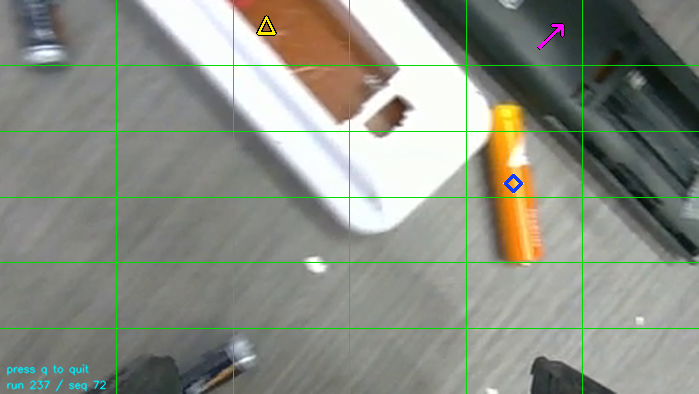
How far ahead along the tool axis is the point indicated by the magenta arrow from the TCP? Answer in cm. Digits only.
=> 8.7
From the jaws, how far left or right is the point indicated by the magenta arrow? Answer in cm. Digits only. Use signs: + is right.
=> 5.4
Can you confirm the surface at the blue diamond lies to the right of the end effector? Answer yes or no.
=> Yes.
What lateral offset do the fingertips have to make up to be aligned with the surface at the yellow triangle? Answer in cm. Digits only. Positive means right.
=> -2.2
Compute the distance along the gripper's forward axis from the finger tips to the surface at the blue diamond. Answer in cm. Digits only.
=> 5.9
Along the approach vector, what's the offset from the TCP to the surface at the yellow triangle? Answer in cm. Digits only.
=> 7.9
